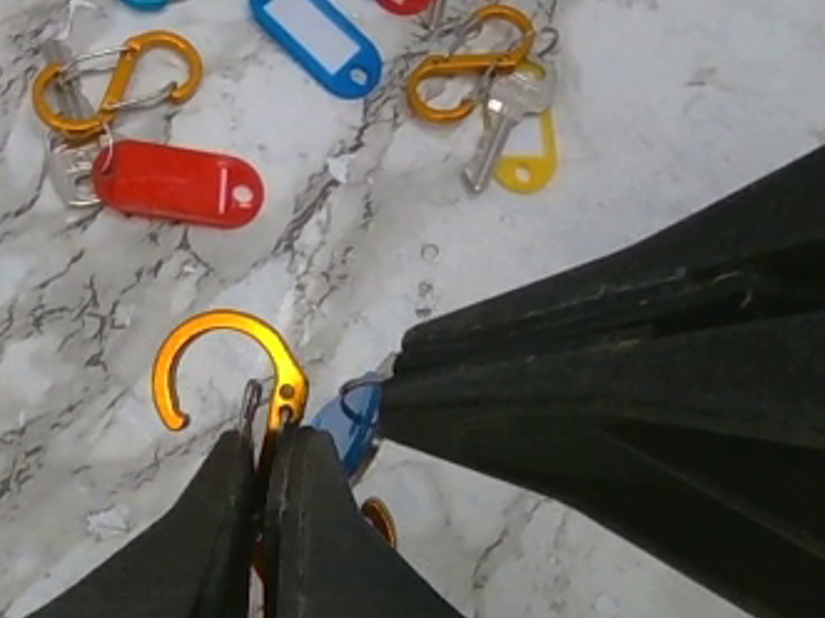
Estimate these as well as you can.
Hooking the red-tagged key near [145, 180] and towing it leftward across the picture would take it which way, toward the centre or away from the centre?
away from the centre
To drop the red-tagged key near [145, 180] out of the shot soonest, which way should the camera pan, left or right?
right
